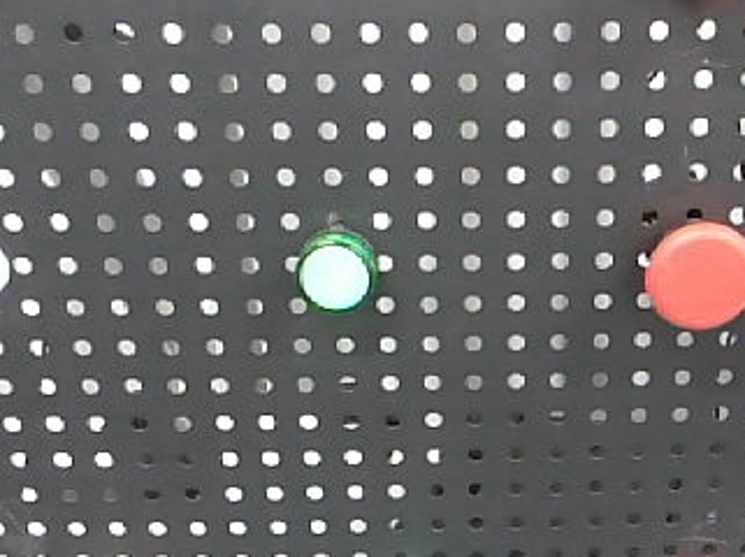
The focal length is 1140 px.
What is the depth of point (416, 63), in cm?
37.8
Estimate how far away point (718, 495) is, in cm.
45.6
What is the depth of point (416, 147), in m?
0.39
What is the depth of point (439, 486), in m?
0.45
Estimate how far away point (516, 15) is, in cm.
37.2
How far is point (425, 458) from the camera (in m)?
0.45
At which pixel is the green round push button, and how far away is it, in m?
(337, 270), 0.394 m
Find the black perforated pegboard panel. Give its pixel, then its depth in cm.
(286, 370), 42.3 cm
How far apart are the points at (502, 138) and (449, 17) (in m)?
0.04
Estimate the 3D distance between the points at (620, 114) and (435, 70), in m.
0.06
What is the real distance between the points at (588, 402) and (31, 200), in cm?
21.2
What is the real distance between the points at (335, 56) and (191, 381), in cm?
13.1
